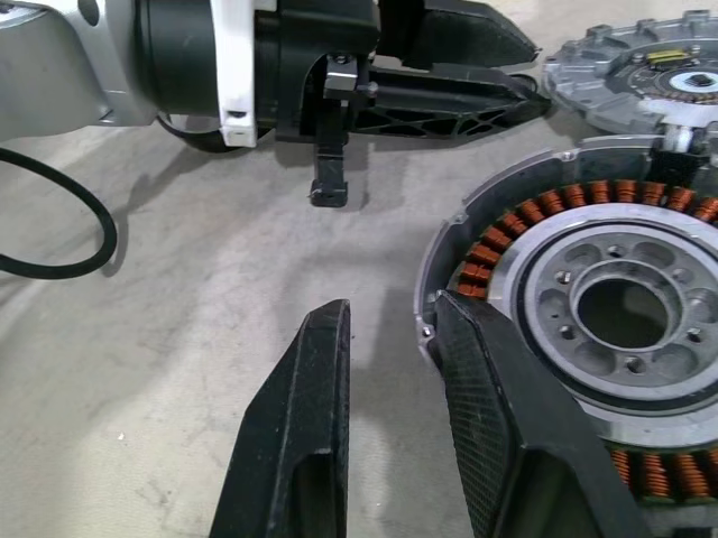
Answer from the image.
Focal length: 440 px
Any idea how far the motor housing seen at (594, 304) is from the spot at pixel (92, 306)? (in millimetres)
around 189 mm
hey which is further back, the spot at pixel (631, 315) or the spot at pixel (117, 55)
the spot at pixel (117, 55)
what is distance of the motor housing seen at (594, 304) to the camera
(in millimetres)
around 101 mm
